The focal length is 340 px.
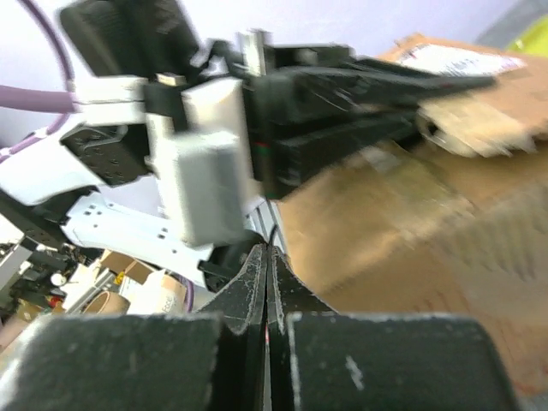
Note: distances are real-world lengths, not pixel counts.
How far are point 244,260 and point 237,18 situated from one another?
1.419 ft

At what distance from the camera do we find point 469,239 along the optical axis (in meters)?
0.152

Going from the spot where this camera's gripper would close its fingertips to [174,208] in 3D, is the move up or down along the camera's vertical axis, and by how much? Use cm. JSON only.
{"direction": "up", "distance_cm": 2.0}

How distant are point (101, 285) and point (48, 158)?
102.5 cm

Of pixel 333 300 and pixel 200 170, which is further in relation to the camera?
pixel 333 300

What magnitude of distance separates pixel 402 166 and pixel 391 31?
0.561 metres

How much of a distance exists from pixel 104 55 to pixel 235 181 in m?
0.140

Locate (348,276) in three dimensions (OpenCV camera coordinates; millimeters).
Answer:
(37, 34, 160)

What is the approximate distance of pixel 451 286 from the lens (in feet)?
0.544

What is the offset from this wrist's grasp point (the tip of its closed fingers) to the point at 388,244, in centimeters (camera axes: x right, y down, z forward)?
(5.6, -0.3, 0.7)

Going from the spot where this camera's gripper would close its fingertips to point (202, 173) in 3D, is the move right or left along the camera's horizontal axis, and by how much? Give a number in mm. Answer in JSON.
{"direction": "left", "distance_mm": 21}

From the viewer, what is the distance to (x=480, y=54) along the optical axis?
21.9cm

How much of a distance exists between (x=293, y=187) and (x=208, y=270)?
25.1cm

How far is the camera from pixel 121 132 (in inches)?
9.50

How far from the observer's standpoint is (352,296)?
0.166 meters

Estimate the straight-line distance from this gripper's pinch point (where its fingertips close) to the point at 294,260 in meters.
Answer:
0.051

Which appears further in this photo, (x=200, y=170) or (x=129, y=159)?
(x=129, y=159)

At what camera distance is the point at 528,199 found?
0.144m

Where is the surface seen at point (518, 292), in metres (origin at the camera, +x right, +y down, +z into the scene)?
(0.129, 0.045, 0.173)

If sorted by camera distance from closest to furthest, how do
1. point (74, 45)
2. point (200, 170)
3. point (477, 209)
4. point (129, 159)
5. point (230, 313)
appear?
point (230, 313), point (200, 170), point (477, 209), point (74, 45), point (129, 159)

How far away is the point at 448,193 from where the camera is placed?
0.519 feet

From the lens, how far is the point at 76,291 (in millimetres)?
1228

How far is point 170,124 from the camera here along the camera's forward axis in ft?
0.379

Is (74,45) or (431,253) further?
(74,45)

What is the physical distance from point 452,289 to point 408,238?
0.043 metres

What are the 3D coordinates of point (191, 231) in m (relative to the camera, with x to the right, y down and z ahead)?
(-0.029, 0.009, 0.119)

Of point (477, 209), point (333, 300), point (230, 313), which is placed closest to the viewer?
point (230, 313)
